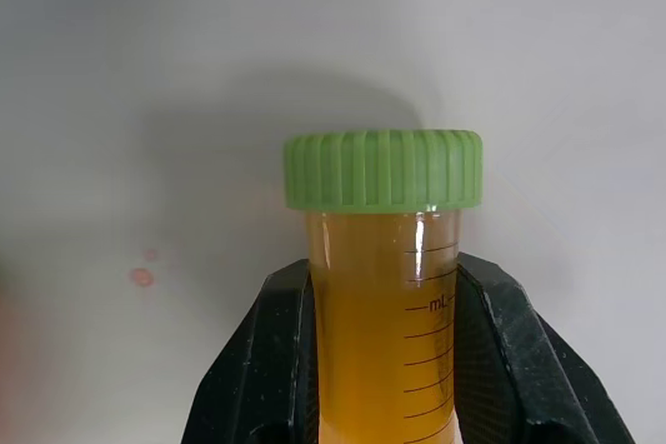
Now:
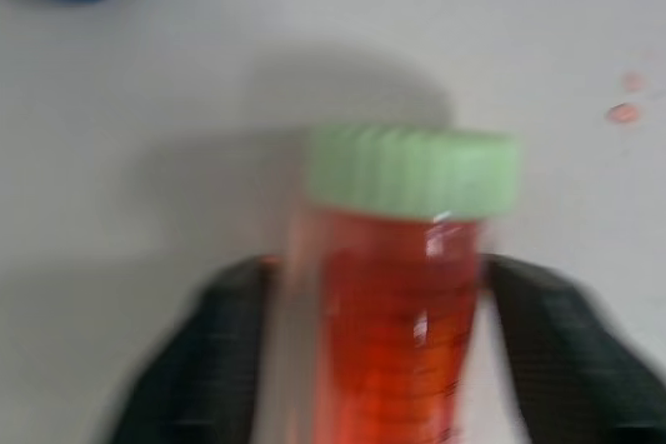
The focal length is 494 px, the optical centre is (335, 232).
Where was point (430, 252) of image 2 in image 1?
moved
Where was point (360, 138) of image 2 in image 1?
moved
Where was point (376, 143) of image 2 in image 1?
moved
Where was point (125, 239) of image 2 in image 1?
out of view
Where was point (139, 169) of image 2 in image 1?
out of view
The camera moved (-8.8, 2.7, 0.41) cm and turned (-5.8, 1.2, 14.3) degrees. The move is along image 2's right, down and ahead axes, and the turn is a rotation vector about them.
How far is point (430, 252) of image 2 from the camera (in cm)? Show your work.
In image 1: it moved, so can't triangulate
Depth: about 8.8 cm
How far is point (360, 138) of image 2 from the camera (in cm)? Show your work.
In image 1: it moved, so can't triangulate
Depth: about 8.7 cm
